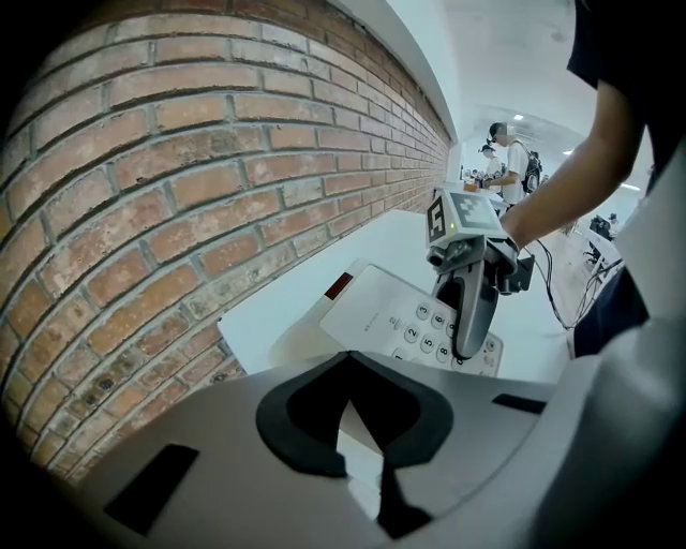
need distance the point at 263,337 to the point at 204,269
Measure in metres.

0.149 m

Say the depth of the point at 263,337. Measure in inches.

9.2 in

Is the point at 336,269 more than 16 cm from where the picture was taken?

yes

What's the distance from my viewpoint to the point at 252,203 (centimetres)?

25.2 cm

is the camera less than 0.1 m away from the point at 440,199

no

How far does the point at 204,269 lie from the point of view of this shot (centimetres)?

21.8 cm

